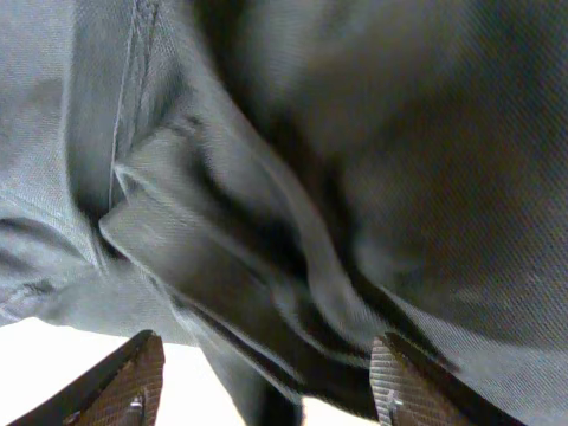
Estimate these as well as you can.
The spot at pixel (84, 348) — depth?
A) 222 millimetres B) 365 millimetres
A
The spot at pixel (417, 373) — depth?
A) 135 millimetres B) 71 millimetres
B
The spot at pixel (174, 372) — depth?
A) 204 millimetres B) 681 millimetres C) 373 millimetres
A
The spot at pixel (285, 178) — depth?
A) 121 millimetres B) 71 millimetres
A
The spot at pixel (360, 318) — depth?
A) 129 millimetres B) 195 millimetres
A
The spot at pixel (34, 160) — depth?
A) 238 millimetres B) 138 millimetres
B
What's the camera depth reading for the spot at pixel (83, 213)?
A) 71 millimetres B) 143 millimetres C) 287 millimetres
B
